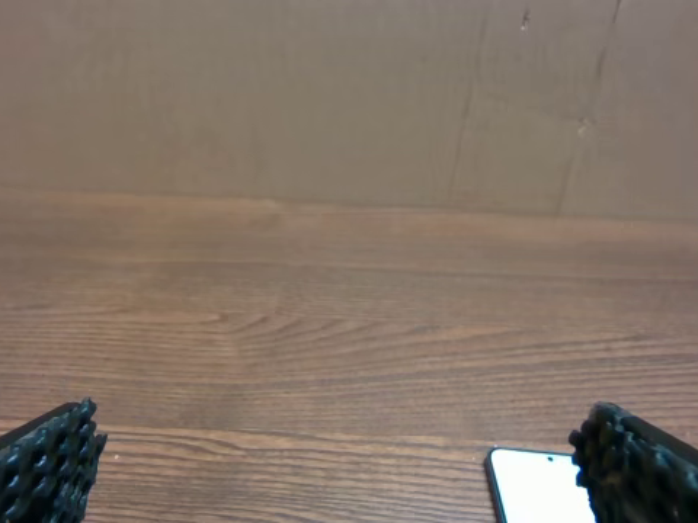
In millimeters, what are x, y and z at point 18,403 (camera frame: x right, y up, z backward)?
(-219, -94, -298)

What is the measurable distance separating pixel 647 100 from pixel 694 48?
0.07 meters

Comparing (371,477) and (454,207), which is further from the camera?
(454,207)

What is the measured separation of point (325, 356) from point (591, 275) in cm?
31.2

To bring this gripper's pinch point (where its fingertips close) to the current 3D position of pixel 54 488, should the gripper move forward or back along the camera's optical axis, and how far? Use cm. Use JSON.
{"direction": "back", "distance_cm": 1.9}

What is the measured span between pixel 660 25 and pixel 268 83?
448mm

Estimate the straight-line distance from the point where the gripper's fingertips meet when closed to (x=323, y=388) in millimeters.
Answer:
246

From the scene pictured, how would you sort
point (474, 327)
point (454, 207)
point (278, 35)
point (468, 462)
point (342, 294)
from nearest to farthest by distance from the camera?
point (468, 462)
point (474, 327)
point (342, 294)
point (278, 35)
point (454, 207)

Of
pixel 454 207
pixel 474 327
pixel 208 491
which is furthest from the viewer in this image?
pixel 454 207

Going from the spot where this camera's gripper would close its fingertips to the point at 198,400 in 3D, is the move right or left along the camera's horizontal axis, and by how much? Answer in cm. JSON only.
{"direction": "left", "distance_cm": 9.6}

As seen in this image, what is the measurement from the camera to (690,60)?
56.4cm

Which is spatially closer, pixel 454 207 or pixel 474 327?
pixel 474 327

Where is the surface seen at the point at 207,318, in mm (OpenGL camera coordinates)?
(-120, -48, -391)

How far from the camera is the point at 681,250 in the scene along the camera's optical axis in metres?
0.57

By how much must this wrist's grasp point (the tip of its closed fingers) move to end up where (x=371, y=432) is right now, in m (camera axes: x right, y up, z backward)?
(0.020, -0.076, -0.210)

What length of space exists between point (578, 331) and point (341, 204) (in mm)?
322

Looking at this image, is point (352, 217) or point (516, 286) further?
point (352, 217)

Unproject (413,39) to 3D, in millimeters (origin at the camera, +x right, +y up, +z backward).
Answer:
(73, 253, -541)

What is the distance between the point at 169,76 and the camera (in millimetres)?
546

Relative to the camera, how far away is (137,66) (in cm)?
53.9

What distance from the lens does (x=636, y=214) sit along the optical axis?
0.65m

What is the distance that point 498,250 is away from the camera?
0.54m

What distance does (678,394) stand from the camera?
35.9 cm

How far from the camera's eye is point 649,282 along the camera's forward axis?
0.50 metres

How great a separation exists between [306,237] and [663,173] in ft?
1.55

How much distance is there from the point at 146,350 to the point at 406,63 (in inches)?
16.63

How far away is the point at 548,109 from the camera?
22.99 inches
